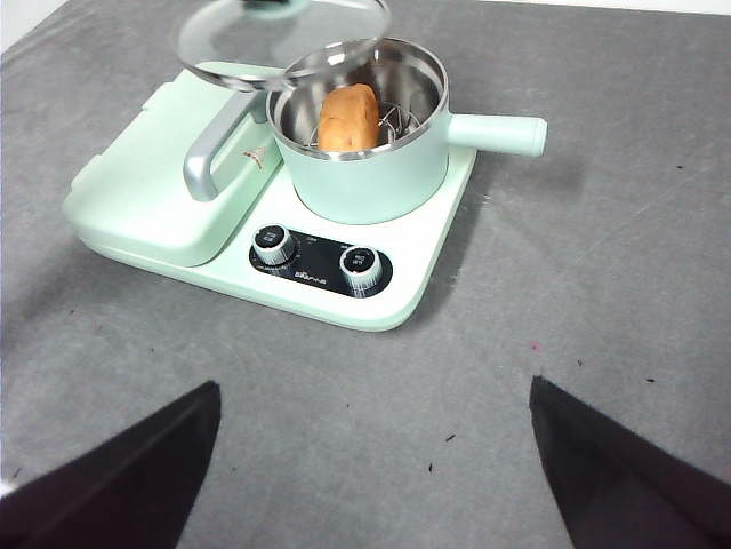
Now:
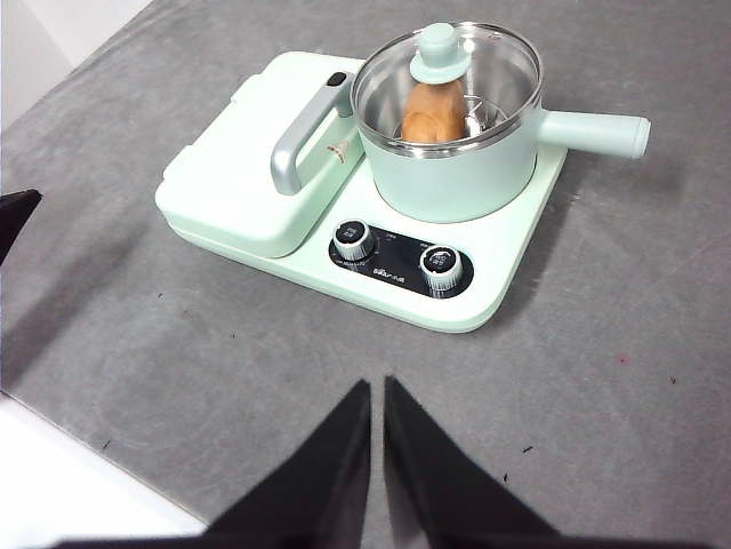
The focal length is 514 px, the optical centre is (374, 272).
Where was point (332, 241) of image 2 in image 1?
[252, 247]
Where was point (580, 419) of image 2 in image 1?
[498, 405]
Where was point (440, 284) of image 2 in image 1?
[361, 283]
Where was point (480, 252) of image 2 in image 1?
[398, 251]
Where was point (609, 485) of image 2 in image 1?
[526, 465]
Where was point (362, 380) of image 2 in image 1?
[289, 384]
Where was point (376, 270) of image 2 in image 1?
[297, 273]
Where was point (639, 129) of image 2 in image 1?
[536, 130]
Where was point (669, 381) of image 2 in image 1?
[577, 364]
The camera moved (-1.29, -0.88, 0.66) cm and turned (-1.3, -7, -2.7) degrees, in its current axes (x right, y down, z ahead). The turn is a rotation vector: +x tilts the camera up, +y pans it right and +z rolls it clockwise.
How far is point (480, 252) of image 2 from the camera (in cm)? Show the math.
Match in image 1: (398, 251)
Lens distortion: small
Corrected for the turn = (398, 251) rotated by (1.3, 7, 2.7) degrees = (463, 242)
Parallax in x = 463 − 480 = -17 px
Pixels from centre = 463 − 374 = 89 px
Depth = (focal length × move right − pixels from centre × move ahead) / parallax = (514 × (-1.29) − 89 × 0.66) / (-17) = (-663.06 − 58.74) / (-17) = -721.8 / (-17) = 42.5 cm
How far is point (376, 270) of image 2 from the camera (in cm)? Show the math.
Match in image 1: (297, 273)
Lens distortion: small
Corrected for the turn = (297, 273) rotated by (1.3, 7, 2.7) degrees = (361, 259)
Parallax in x = 361 − 376 = -15 px
Pixels from centre = 361 − 374 = -13 px
Depth = (focal length × move right − pixels from centre × move ahead) / parallax = (514 × (-1.29) − (-13) × 0.66) / (-15) = (-663.06 − (-8.58)) / (-15) = -654.48 / (-15) = 43.6 cm
